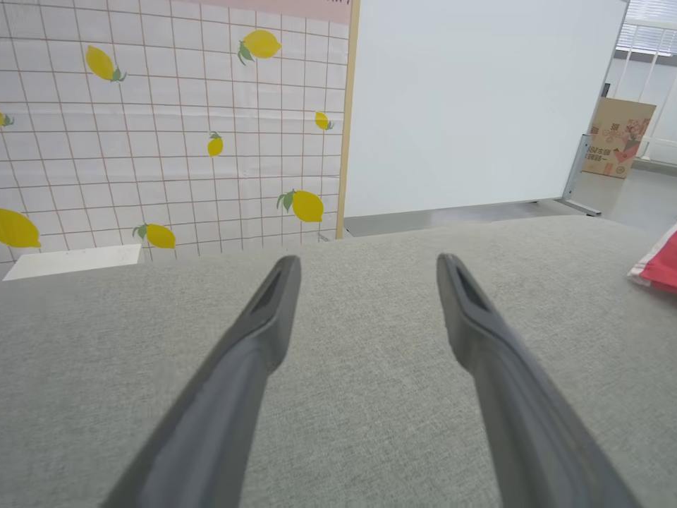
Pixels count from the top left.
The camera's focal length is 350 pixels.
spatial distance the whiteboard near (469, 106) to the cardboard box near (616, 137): 68 inches
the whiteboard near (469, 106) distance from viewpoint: 41 inches
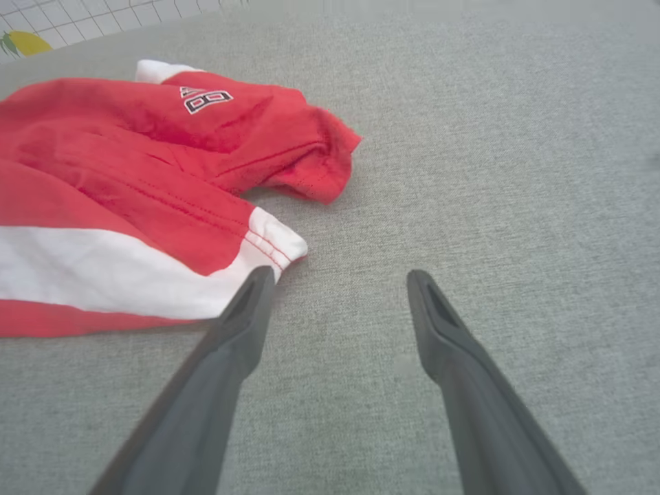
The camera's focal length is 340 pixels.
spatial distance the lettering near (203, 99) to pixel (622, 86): 10 inches
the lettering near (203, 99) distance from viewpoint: 7 inches
